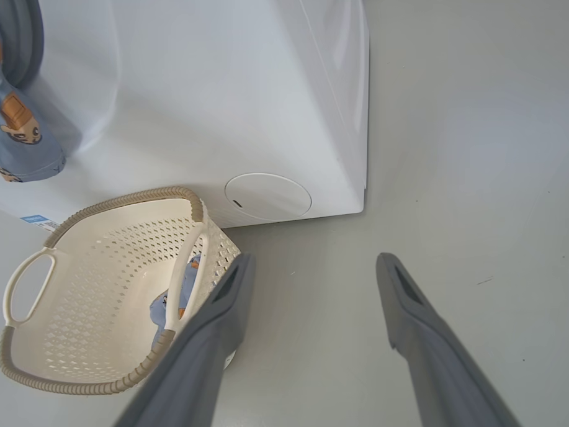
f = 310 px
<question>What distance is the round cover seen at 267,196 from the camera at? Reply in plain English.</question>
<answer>Roughly 372 millimetres.</answer>
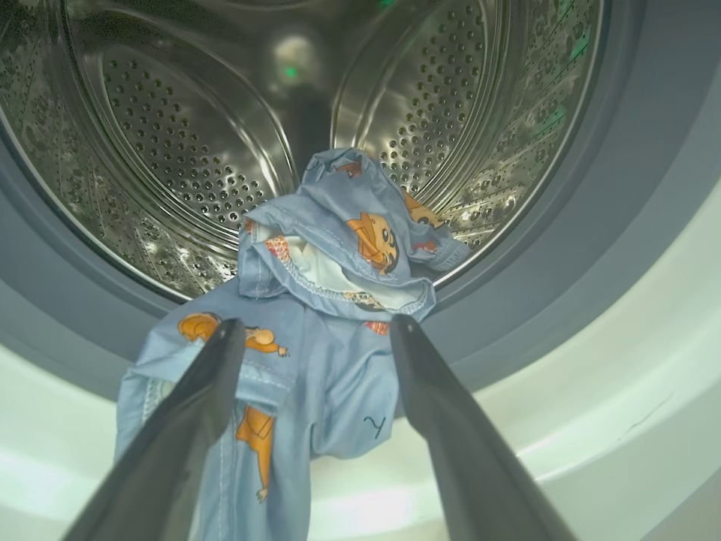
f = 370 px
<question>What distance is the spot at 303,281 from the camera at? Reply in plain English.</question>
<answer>Roughly 196 millimetres.</answer>
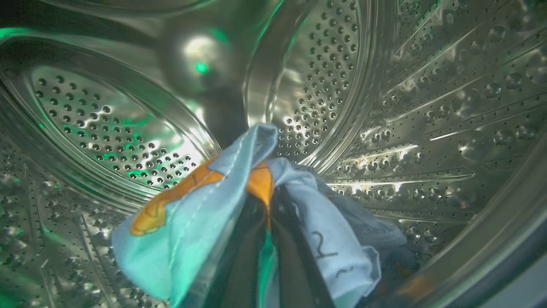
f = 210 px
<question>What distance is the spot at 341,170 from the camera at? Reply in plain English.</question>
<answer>Roughly 290 millimetres.</answer>
